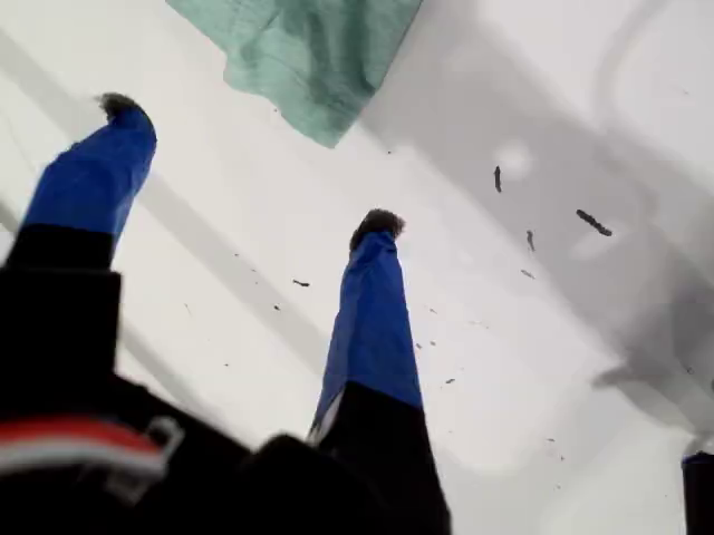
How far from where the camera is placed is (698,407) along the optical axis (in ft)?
0.753

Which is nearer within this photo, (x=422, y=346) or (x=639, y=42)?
(x=639, y=42)

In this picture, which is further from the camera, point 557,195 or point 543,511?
point 543,511

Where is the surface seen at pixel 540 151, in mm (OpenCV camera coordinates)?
(69, -43, 203)

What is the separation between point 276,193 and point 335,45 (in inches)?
3.22

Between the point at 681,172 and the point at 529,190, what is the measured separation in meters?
0.050

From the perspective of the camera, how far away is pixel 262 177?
0.893 ft

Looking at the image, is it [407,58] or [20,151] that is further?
[20,151]

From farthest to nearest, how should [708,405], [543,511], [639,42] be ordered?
[543,511], [708,405], [639,42]

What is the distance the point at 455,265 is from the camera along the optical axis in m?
0.246

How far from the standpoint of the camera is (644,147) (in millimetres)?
187

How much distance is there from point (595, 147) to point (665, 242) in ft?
0.144

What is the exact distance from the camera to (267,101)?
24.7 cm

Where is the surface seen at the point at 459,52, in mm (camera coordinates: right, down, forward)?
(38, -78, 199)

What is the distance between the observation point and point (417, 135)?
0.222 meters

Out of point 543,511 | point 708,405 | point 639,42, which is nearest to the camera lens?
point 639,42

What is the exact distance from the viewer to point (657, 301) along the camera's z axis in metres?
0.214

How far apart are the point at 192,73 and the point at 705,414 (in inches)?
10.79

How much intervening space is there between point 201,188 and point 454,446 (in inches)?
7.92

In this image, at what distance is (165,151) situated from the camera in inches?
11.75

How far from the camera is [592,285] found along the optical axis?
222 millimetres

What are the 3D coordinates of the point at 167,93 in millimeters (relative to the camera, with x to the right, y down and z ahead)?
(-94, -89, 279)

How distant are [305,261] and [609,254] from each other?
145mm
